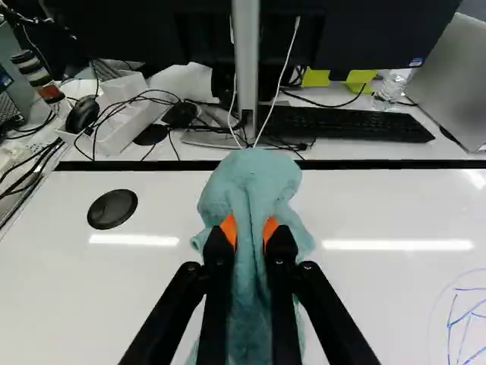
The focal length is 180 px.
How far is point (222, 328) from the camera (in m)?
0.088
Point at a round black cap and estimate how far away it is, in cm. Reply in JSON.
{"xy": [112, 210], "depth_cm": 34.4}
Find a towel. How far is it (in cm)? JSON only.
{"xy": [254, 185], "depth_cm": 14.4}
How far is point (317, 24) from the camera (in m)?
0.338
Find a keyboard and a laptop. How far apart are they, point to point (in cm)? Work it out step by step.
Keyboard: pixel (345, 123), depth ≈ 45.8 cm
Laptop: pixel (454, 84), depth ≈ 44.1 cm
Offset in the image plane ≈ 29.6 cm
Depth offset = 45.8 - 44.1 = 1.7 cm
Distance = sqrt(offset in the image plane^2 + depth offset^2) = sqrt(29.6^2 + 1.7^2) = 29.6 cm
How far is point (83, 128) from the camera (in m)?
0.429
